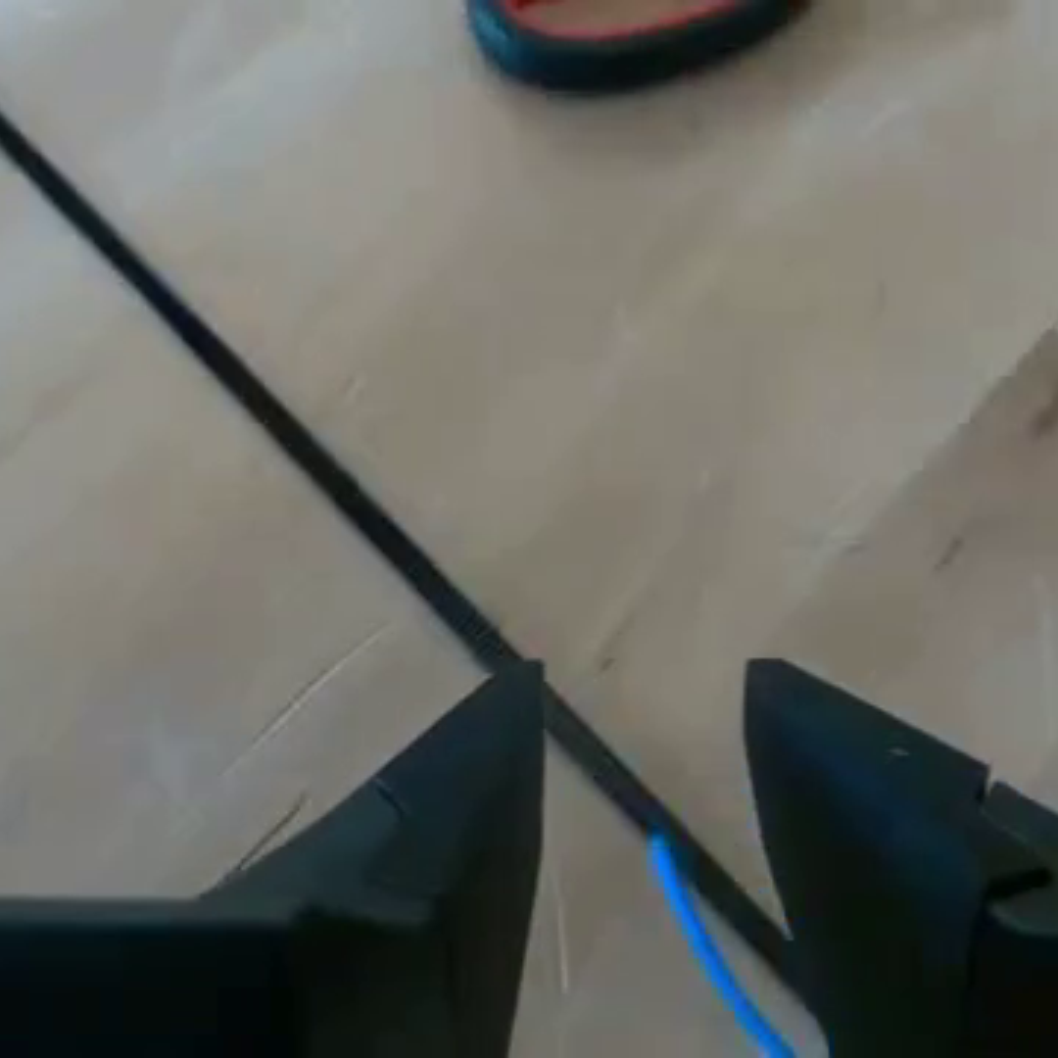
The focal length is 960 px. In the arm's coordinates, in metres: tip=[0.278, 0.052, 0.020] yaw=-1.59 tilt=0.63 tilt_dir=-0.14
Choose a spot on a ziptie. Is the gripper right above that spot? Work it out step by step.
Ziptie: at (198, 336)
Where the gripper would land: (605, 724)
Gap right in the picture ~ -0.063 m
Gap up in the picture ~ 0.058 m
Picture right, in the arm's axes = (cos(yaw), sin(yaw)) = (cos(-1.59), sin(-1.59)) = (-0.019, -1.000)
Picture up, in the arm's axes = (-sin(yaw), cos(yaw)) = (1.000, -0.019)
Move = gap right * picture right + gap up * picture up = -0.063 * (-0.019, -1.000) + 0.058 * (1.000, -0.019) = (0.059, 0.062) m
Target = tip + move = (0.278, 0.052) + (0.059, 0.062) = (0.337, 0.114) m
Distance to move = sqrt(0.059**2 + 0.062**2) = 0.086 m
Lined up (within 0.02 m)? 0.086 >= 0.02, so no
